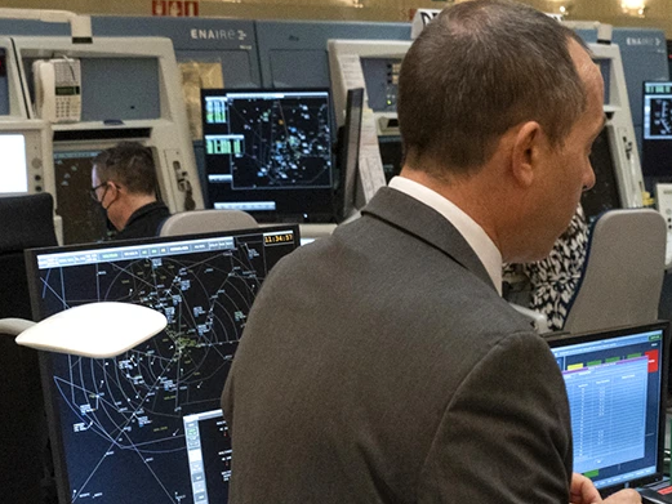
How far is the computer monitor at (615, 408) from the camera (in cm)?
246.9
